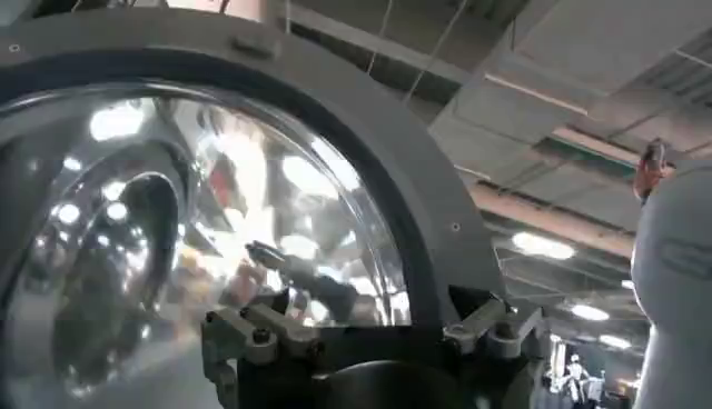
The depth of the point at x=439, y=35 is 446.8 centimeters.
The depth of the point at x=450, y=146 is 518.7 centimeters.
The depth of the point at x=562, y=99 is 369.0 centimeters.
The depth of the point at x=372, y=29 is 438.1 centimeters.
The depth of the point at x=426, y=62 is 456.6 centimeters.
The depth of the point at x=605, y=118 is 498.8 centimeters.
